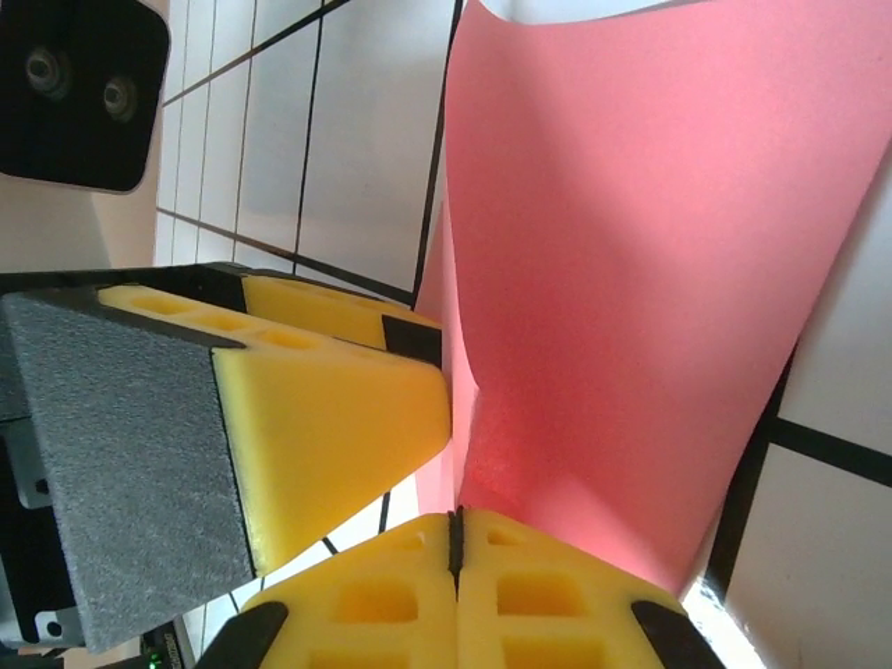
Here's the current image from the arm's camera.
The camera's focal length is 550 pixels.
Side offset from my fingertips to the black housing near (70, 84)?
Should be 8.0 centimeters left.
How far does the hand need to go straight ahead to be even with the black housing near (70, 84)?
It's 5.6 centimeters.
In the gripper's own coordinates, how far up or down is the black housing near (70, 84) from its approach axis?
Just 6.9 centimeters up.
